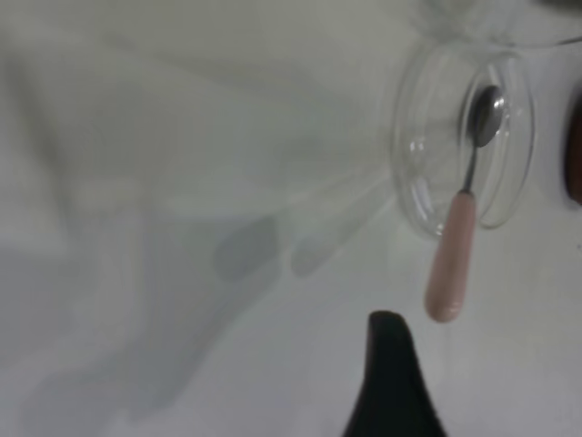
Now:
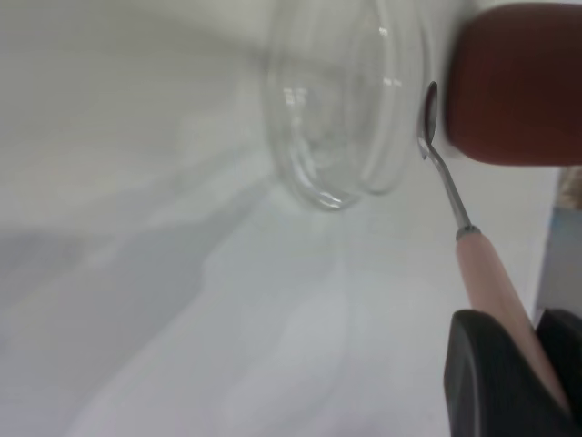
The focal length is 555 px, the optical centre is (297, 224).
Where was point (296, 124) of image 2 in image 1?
[418, 166]
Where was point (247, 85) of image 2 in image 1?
[383, 134]
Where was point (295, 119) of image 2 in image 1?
[417, 162]
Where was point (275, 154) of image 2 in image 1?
[400, 188]
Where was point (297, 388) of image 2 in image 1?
hidden
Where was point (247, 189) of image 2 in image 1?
[377, 215]
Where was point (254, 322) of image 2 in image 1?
hidden
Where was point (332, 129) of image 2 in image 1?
[447, 172]
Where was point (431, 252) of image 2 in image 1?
[534, 293]
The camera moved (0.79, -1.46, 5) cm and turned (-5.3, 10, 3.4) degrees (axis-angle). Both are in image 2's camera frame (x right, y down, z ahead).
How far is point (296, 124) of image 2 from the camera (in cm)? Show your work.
Same point in image 1: (418, 166)
Lens distortion: small
Without the rotation = (418, 166) rotated by (5.3, -10, -3.4) degrees = (315, 111)
Disparity in x = 315 - 296 = 19 px
Pixels from centre = 315 - 297 = 18 px
Depth = (focal length × move right - pixels from centre × move ahead) / disparity = (555 × 0.79 - 18 × 5) / 19 = (438.45 - 90) / 19 = 348.45 / 19 = 18.3 cm
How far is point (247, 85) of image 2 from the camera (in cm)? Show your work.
Same point in image 1: (383, 134)
Lens distortion: small
Without the rotation = (383, 134) rotated by (5.3, -10, -3.4) degrees = (279, 79)
Disparity in x = 279 - 247 = 32 px
Pixels from centre = 279 - 297 = -18 px
Depth = (focal length × move right - pixels from centre × move ahead) / disparity = (555 × 0.79 - (-18) × 5) / 32 = (438.45 - (-90)) / 32 = 528.45 / 32 = 16.5 cm
